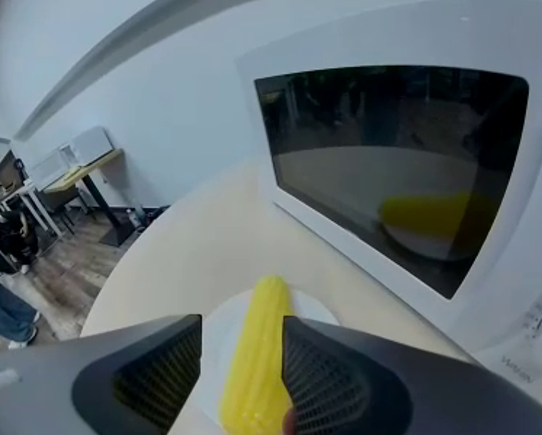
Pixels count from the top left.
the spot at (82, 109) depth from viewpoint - 139.6 cm
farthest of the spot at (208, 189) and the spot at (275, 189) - the spot at (208, 189)
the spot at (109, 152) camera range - 153.8 cm
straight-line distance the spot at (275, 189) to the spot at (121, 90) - 161.8 cm
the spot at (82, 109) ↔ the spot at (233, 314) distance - 226.2 cm
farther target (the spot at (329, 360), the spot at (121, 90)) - the spot at (121, 90)
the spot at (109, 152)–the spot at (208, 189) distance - 166.6 cm
